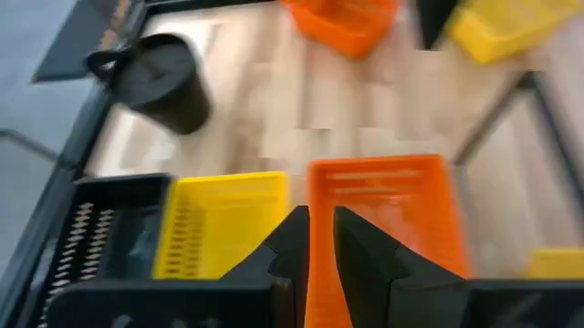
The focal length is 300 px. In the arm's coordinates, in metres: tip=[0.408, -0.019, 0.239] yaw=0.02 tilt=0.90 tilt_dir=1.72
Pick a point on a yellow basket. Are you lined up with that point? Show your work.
Yellow basket: pixel (232, 222)
Where the gripper would land, going straight down: (340, 297)
Error right in the image ≈ -0.106 m
Error up in the image ≈ 0.069 m
Image right, in the arm's axes = (cos(yaw), sin(yaw)) = (cos(0.02), sin(0.02)) = (1.000, 0.020)
Image up, in the arm's axes = (-sin(yaw), cos(yaw)) = (-0.020, 1.000)
Move = error right × image right + error up × image up = -0.106 × (1.000, 0.020) + 0.069 × (-0.020, 1.000) = (-0.107, 0.067) m
Goal = tip + move = (0.408, -0.019) + (-0.107, 0.067) = (0.301, 0.048) m
Length of the move = √((-0.107)² + 0.067²) = 0.126 m
Lined up (within 0.02 m)? 0.126 ≥ 0.02, so no
